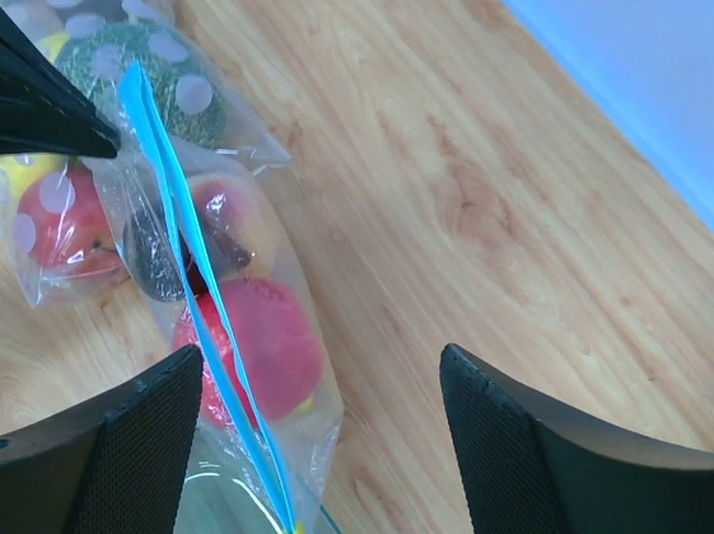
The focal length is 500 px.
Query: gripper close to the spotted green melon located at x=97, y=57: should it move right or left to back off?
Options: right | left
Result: right
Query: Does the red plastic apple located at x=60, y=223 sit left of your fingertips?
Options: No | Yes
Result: Yes
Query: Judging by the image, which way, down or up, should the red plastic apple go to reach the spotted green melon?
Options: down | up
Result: up
